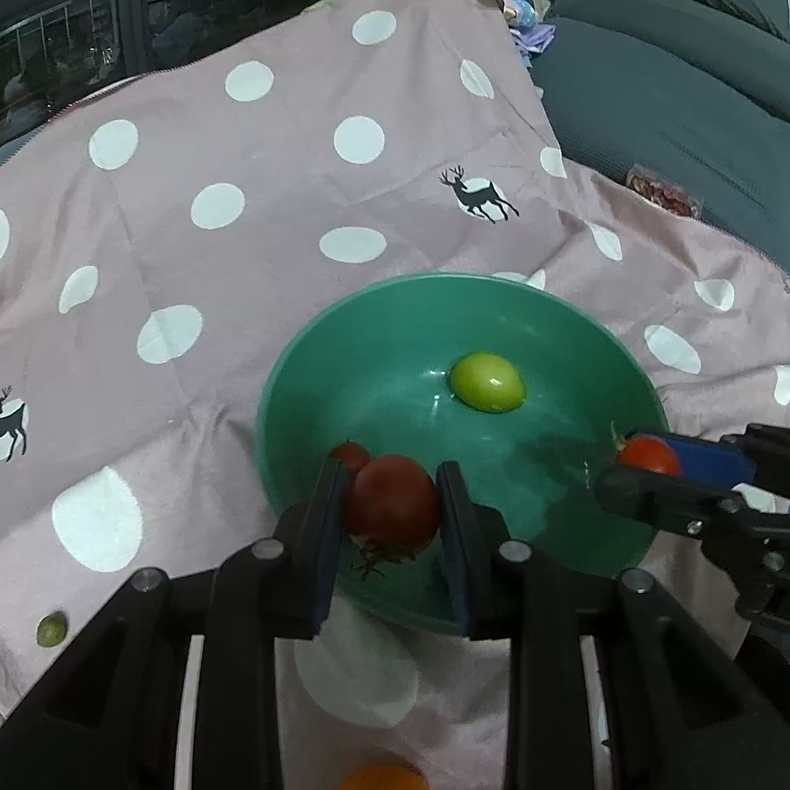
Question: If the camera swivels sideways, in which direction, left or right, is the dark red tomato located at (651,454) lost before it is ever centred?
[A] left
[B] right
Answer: A

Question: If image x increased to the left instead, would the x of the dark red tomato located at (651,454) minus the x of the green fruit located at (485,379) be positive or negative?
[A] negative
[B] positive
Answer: A

